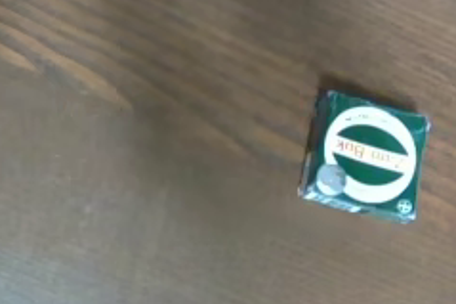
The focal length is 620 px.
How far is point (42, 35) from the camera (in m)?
0.38
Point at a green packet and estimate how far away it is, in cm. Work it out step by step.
Pixel: (365, 138)
Edges: (309, 145), (420, 166)
Apparent size = sqrt((420 - 309)^2 + (166 - 145)^2) = 113 px
True size: about 6.5 cm
Depth = focal length * true size / apparent size = 620 * 6.5 / 113 = 35.7 cm
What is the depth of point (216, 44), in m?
0.40
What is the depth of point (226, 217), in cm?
36.5
